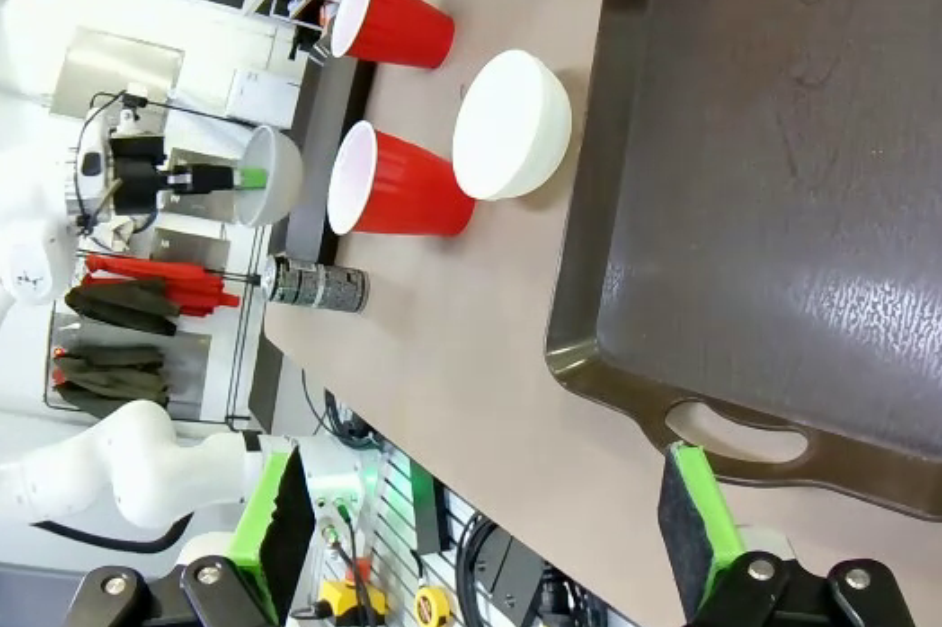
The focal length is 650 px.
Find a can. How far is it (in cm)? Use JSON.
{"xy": [290, 281], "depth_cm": 68.7}
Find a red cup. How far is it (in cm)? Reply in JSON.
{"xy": [392, 189], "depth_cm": 50.8}
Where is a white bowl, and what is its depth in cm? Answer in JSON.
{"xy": [513, 126], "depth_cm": 44.1}
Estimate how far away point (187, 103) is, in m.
3.38
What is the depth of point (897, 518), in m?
0.23
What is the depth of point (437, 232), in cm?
57.0
